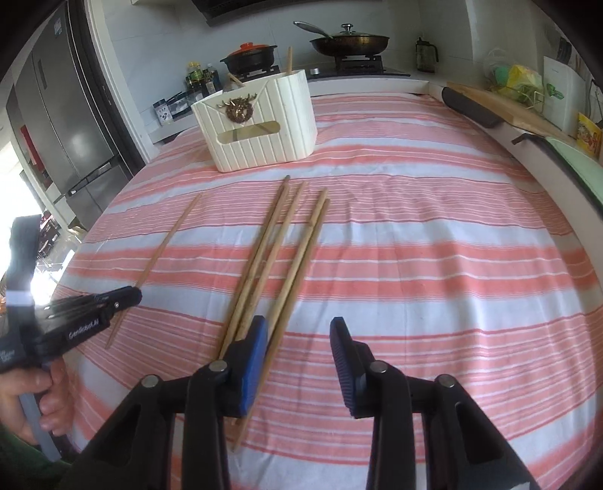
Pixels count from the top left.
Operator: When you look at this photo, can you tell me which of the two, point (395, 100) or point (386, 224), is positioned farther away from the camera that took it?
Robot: point (395, 100)
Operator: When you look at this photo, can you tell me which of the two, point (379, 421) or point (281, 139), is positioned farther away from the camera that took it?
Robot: point (281, 139)
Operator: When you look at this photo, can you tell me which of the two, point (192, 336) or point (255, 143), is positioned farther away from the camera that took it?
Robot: point (255, 143)
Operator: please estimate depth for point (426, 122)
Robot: 0.341m
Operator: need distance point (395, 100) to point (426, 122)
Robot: 0.208m
